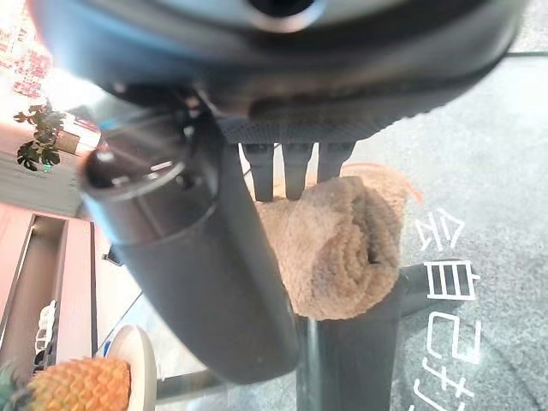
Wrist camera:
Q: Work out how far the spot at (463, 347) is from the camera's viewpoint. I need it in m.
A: 0.140
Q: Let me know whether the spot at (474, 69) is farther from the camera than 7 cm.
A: No
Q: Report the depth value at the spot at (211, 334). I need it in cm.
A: 7.3
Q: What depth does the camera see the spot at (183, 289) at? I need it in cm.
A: 6.3
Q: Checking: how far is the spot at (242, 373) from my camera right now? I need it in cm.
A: 8.5
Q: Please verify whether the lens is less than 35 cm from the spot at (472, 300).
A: Yes
